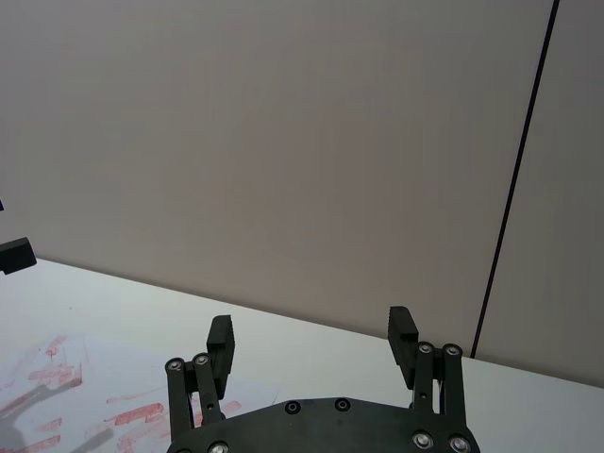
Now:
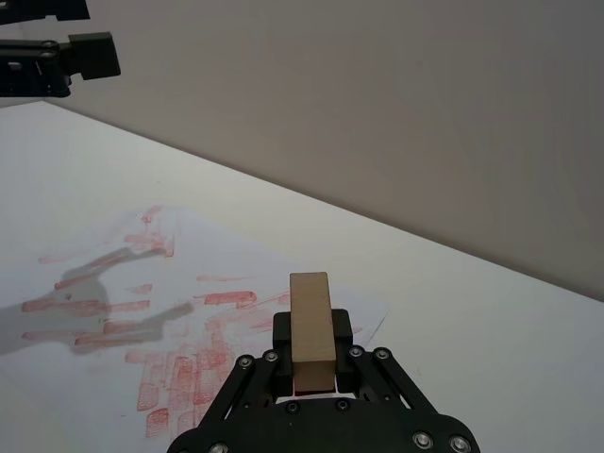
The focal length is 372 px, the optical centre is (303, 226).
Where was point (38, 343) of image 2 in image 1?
out of view
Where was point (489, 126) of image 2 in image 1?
[334, 230]
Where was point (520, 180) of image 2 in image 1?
[364, 266]
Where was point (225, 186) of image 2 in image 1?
[128, 303]
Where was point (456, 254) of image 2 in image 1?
[331, 331]
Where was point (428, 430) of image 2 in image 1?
on the gripper
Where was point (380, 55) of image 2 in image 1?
[246, 184]
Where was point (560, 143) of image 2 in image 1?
[382, 238]
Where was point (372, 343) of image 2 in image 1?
hidden
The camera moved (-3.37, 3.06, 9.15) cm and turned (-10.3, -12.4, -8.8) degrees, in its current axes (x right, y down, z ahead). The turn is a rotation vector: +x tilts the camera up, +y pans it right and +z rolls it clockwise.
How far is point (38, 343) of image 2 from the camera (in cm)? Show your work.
In image 1: out of view, so can't triangulate
Estimated depth ≈ 26.3 cm
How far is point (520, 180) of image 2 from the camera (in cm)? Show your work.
In image 1: (364, 266)
Lens distortion: small
With the camera's turn undone = (364, 266) rotated by (10.3, 12.4, 8.8) degrees = (448, 215)
Shift in x = 448 - 520 = -72 px
Pixels from centre = 448 - 303 = 145 px
Depth = (focal length * move right - pixels from centre * move ahead) / shift = (372 * (-3.37) - 145 * 9.15) / (-72) = (-1253.64 - 1326.75) / (-72) = -2580.39 / (-72) = 35.8 cm
